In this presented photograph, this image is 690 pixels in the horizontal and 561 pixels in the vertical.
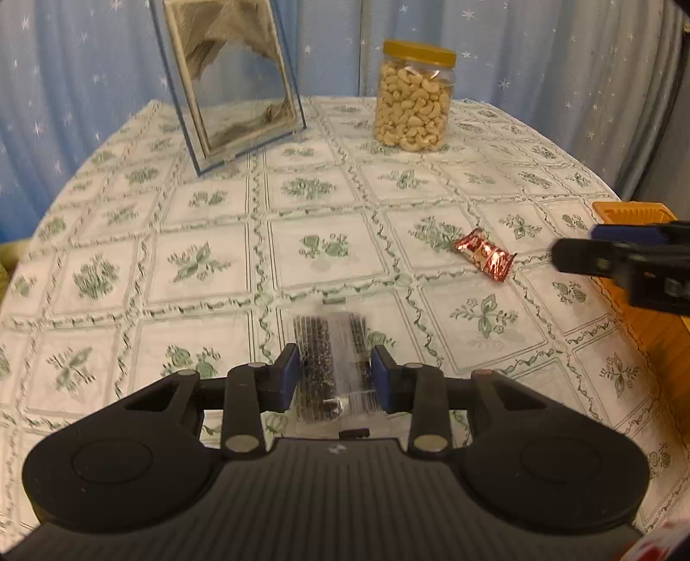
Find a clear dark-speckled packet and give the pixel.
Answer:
[330, 358]

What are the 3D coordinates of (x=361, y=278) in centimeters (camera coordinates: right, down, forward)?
(1.8, 0.4, 23.1)

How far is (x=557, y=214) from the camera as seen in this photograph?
0.306 m

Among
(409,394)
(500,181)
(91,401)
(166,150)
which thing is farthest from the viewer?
(166,150)

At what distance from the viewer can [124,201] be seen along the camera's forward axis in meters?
0.290

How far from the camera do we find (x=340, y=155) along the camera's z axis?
14.21 inches

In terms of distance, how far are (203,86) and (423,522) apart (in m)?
0.362

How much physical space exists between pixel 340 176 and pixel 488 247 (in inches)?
6.52

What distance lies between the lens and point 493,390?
0.080 meters

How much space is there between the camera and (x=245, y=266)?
0.234m

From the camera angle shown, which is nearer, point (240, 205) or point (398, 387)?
point (398, 387)

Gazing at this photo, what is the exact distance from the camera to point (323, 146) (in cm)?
37.6

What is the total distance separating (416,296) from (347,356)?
0.310ft

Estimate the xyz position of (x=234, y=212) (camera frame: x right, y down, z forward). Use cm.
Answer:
(-9.1, -5.4, 27.6)

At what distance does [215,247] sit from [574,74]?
3.182 ft

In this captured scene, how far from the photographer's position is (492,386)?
3.25 inches

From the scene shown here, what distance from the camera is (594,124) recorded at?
80.8cm

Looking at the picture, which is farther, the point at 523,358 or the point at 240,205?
the point at 240,205
